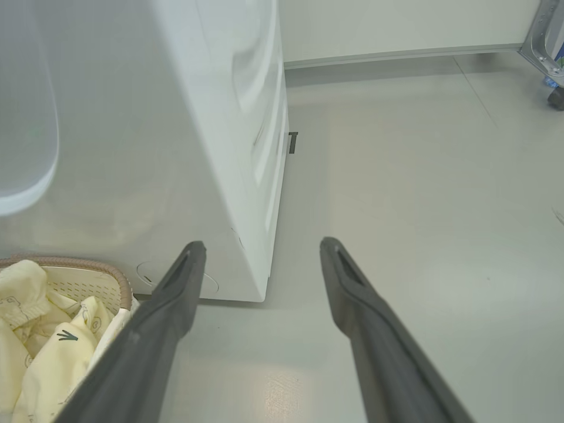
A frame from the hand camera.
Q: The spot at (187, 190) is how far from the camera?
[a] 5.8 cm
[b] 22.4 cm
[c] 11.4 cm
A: b
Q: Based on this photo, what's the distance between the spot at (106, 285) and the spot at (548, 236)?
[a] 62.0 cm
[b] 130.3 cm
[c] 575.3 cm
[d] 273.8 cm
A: a
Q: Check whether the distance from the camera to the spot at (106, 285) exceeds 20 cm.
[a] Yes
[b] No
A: a
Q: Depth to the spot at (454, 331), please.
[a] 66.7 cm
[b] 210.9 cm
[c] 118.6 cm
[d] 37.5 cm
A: d
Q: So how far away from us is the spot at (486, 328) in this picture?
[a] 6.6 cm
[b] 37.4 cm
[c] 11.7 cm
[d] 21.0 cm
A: b
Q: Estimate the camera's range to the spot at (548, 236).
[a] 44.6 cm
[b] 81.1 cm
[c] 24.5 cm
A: a
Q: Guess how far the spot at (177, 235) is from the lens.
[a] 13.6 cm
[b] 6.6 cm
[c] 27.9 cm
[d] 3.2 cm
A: c
